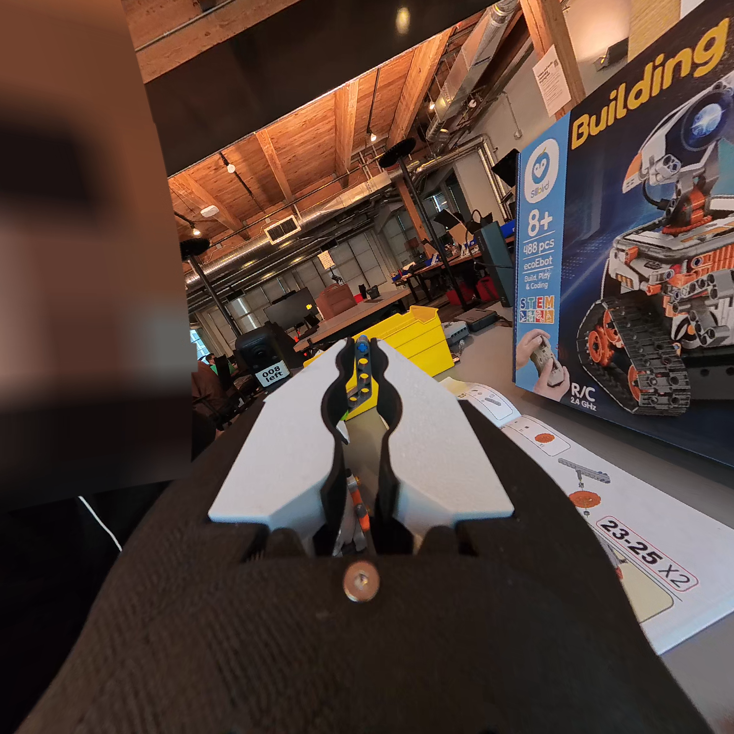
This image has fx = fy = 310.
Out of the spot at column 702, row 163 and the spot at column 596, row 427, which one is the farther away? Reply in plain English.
I'd go with the spot at column 596, row 427.
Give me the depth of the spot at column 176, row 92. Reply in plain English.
243.2 centimeters.
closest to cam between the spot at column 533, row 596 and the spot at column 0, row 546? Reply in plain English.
That's the spot at column 533, row 596.
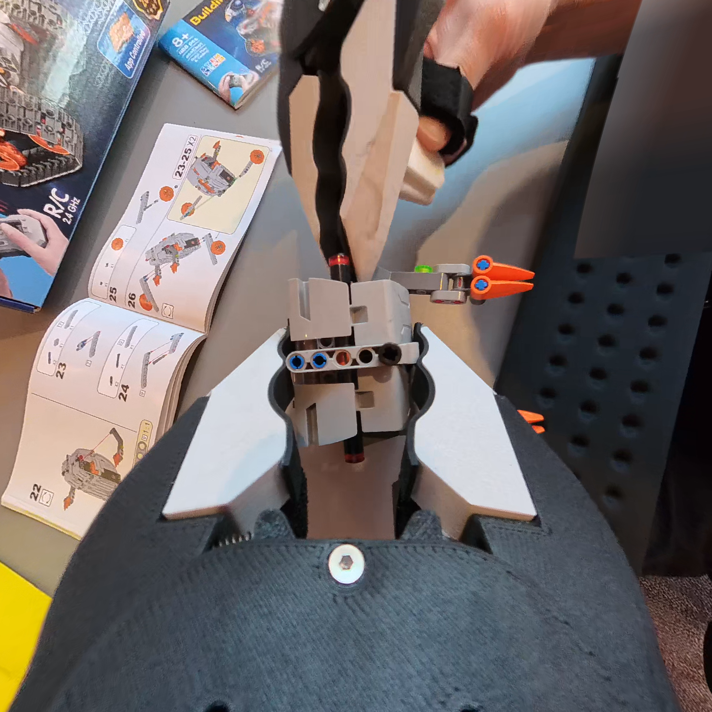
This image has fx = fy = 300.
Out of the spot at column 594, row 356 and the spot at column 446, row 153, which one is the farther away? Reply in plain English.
I'd go with the spot at column 594, row 356.
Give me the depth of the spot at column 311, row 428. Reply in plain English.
11.5 centimeters.
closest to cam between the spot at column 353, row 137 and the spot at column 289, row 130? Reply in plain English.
That's the spot at column 353, row 137.
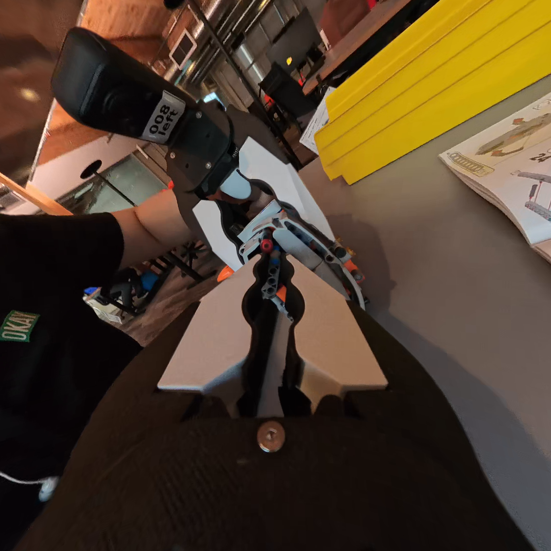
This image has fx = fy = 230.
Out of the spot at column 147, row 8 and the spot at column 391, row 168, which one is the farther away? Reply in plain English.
I'd go with the spot at column 147, row 8.
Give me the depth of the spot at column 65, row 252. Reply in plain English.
34.0 centimeters.
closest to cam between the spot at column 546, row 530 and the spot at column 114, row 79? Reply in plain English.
That's the spot at column 546, row 530.
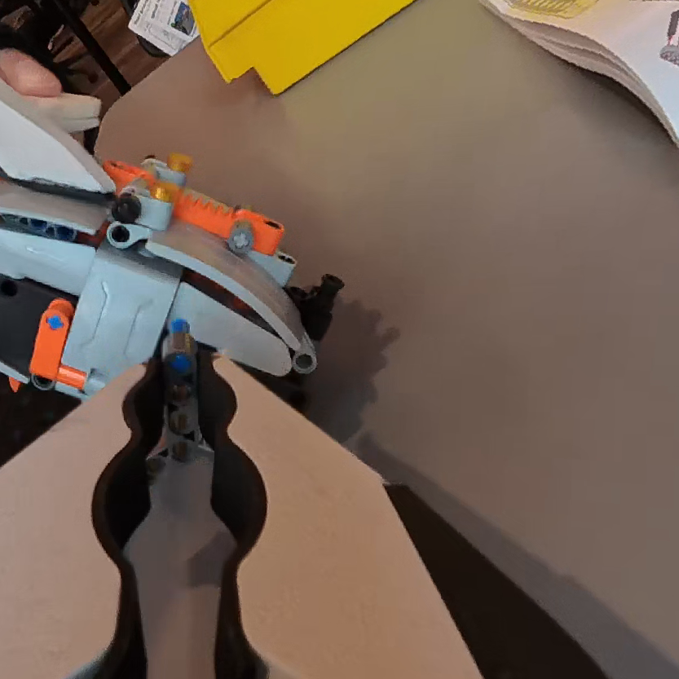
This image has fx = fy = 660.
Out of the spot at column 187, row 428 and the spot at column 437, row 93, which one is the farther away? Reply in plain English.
I'd go with the spot at column 437, row 93.
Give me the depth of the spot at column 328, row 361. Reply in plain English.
24.7 centimeters.
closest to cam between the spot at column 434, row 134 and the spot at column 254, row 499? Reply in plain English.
That's the spot at column 254, row 499.
